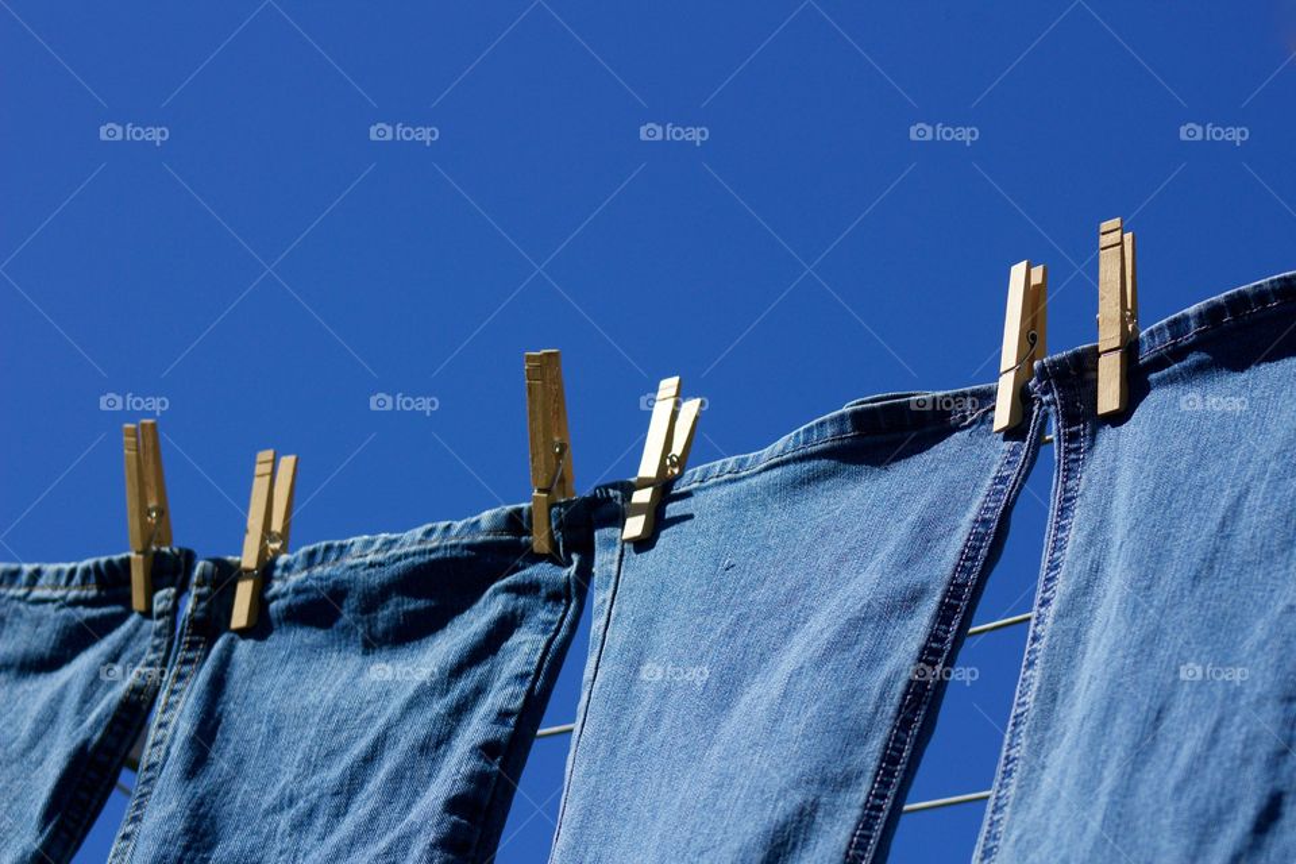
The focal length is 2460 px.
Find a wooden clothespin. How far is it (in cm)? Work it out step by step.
Position in the image: (547, 444)
Endpoints: (547, 353), (547, 552)
Apparent size = 552 - 353 = 199 px
Actual size ≈ 8.0 cm
Depth = focal length · actual size / apparent size = 2460 · 8.0 / 199 = 98.9 cm
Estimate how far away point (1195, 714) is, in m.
0.75
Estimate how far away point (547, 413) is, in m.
0.98
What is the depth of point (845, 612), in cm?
85.5
